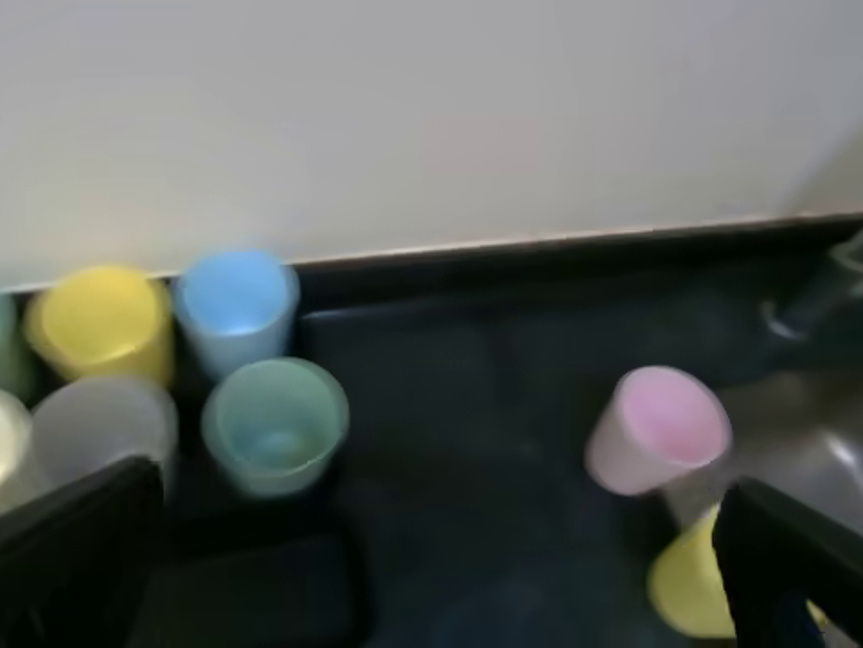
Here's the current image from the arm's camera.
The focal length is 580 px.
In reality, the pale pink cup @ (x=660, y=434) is 10 cm wide.
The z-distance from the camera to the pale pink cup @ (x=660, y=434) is 42 cm.
